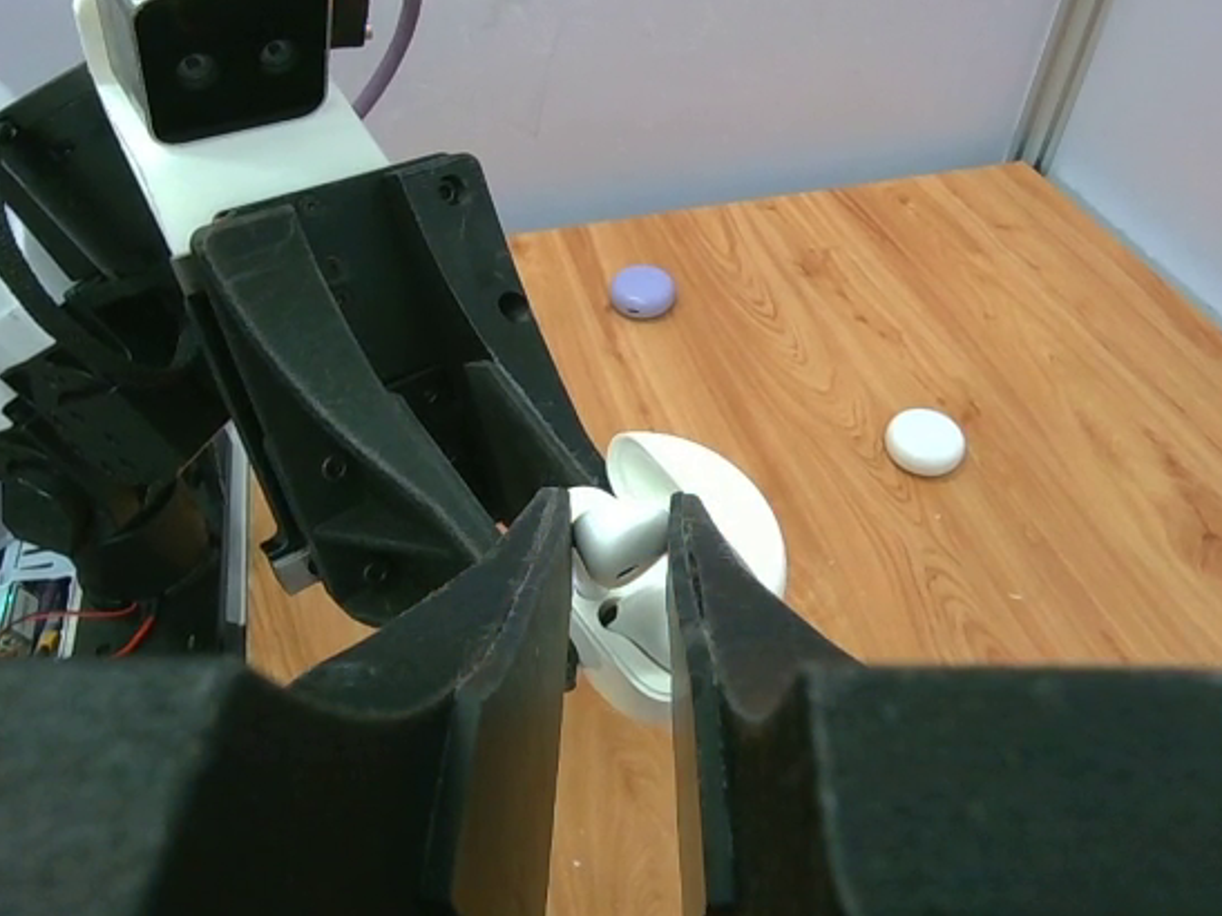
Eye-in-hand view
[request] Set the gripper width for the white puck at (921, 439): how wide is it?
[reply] I'd estimate 4.8 centimetres.
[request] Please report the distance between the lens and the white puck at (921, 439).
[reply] 54.8 centimetres from the camera.
